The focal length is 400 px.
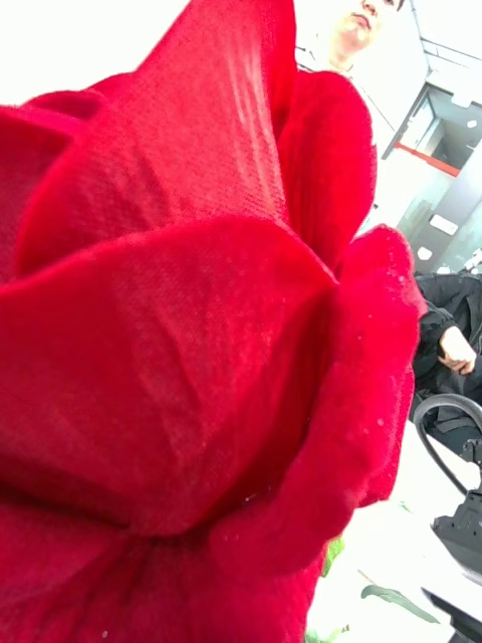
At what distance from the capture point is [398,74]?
4.22m

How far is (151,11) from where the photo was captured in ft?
5.97

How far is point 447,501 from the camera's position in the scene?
25.53 inches

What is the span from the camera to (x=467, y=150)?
15.132 ft

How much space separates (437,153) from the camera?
4691 mm

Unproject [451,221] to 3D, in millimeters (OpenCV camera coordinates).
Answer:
(2578, -1218, 4740)

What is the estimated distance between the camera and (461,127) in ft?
14.98

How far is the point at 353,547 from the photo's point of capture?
20.97 inches

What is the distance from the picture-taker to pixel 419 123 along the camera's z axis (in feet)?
15.31

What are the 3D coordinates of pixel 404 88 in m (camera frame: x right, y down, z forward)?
(1.872, -2.638, 4.409)

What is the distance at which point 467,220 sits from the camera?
469.7 centimetres

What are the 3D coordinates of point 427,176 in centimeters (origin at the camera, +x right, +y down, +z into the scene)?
(226.8, -175.2, 470.1)
